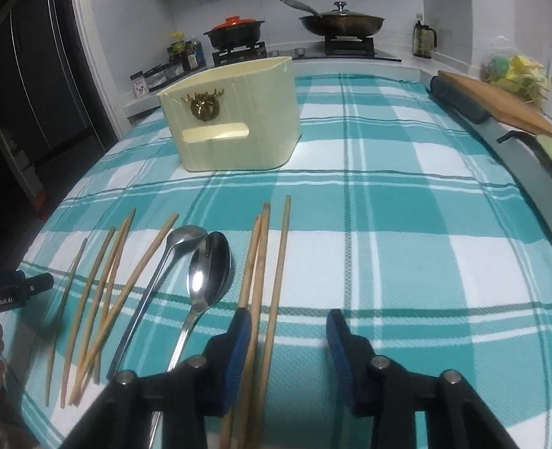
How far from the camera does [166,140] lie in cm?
46.6

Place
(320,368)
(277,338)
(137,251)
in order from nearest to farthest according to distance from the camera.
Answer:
(320,368) < (277,338) < (137,251)

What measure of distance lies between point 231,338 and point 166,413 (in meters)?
0.05

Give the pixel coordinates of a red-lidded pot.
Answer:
(233, 30)

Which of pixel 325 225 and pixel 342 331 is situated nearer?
pixel 342 331

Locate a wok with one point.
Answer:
[340, 19]

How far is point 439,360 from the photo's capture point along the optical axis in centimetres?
11.8

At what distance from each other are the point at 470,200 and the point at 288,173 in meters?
0.22

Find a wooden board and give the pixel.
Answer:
[501, 103]

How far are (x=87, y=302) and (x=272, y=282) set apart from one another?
20.8 centimetres

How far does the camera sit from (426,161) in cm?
27.2

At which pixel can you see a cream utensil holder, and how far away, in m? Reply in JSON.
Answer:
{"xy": [231, 118], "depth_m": 0.261}

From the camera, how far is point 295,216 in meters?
0.24

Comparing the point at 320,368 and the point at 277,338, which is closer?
the point at 320,368

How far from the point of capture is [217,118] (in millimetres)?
265

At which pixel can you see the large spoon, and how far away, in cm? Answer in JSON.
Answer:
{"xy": [208, 268], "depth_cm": 18.5}

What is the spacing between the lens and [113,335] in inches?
6.67

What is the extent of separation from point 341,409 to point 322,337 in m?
0.05

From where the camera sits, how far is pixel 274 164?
300mm

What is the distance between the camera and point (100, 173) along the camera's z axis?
446 millimetres

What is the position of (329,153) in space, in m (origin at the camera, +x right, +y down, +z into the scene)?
(0.069, -0.094, 0.311)

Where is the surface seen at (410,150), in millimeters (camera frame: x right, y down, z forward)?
(183, -107, 294)

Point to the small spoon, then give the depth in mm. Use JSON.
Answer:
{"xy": [182, 235], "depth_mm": 223}
